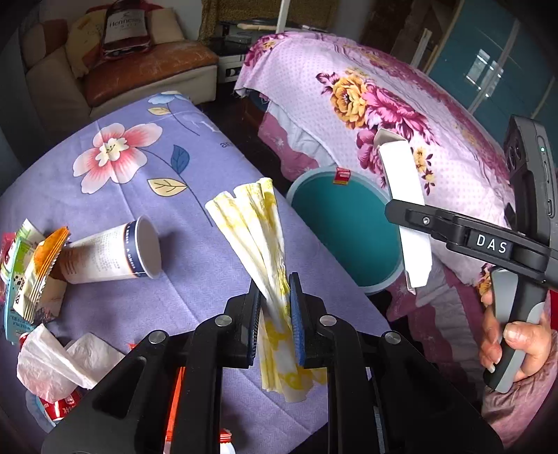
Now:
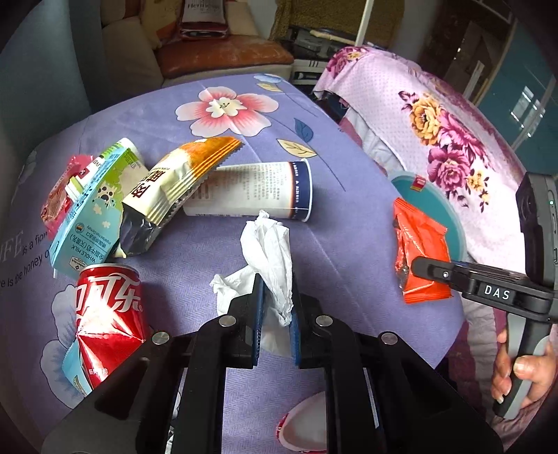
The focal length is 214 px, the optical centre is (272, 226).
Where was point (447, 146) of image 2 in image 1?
[377, 126]
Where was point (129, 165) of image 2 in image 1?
[26, 253]
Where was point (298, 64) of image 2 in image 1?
[227, 61]
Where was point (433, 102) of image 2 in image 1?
[357, 78]
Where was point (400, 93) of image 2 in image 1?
[318, 75]
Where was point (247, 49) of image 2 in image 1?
[169, 58]
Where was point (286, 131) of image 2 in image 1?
[160, 165]
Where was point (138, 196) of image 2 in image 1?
[18, 303]
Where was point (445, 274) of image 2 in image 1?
moved
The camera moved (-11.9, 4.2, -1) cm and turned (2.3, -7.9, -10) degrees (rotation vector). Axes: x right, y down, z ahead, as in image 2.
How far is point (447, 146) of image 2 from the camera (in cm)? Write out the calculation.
Match in image 1: (377, 126)
Lens distortion: too large to triangulate
Depth by eye ≈ 36.3 cm
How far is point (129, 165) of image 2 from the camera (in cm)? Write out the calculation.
Match in image 1: (26, 253)
Lens distortion: too large to triangulate
Depth by eye ≈ 14.8 cm
